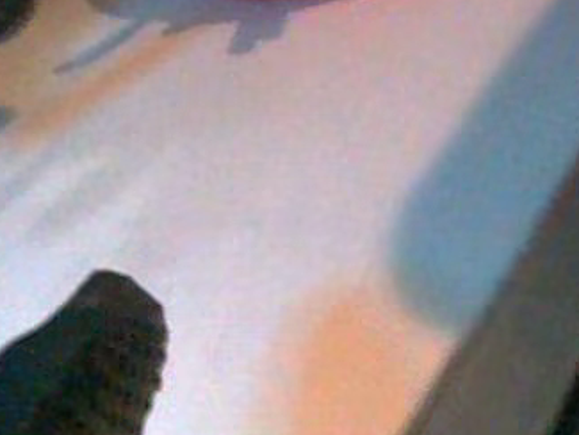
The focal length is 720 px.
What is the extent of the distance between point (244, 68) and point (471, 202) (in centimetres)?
11.2

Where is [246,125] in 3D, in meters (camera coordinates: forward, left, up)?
(0.214, 0.012, 0.027)

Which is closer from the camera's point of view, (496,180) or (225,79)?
(496,180)

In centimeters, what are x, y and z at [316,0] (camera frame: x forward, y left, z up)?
(26.3, -1.0, 7.8)

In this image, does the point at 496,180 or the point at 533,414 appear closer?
the point at 533,414

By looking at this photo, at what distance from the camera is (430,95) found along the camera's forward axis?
0.192 meters

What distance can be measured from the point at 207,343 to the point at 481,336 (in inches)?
2.27

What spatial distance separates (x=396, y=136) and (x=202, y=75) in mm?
92

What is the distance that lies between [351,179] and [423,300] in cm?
4.7

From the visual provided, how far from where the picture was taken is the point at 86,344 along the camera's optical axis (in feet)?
0.257

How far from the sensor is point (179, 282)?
6.66 inches

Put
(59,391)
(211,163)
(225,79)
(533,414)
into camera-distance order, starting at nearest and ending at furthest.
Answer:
(59,391), (533,414), (211,163), (225,79)

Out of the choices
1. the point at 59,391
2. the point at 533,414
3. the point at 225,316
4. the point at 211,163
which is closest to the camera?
the point at 59,391

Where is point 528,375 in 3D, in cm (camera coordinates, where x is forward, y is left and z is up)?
(11.4, -3.9, -2.6)

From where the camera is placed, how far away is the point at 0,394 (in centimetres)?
7.0

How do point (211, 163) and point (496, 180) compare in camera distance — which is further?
point (211, 163)

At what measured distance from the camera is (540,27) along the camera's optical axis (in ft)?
0.656

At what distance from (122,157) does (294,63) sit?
0.203ft

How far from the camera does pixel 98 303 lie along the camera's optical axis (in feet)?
0.289

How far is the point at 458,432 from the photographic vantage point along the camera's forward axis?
0.111 m

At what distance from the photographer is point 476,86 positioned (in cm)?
18.8

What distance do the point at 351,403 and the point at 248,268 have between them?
0.048 metres

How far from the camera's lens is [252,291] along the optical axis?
0.517ft
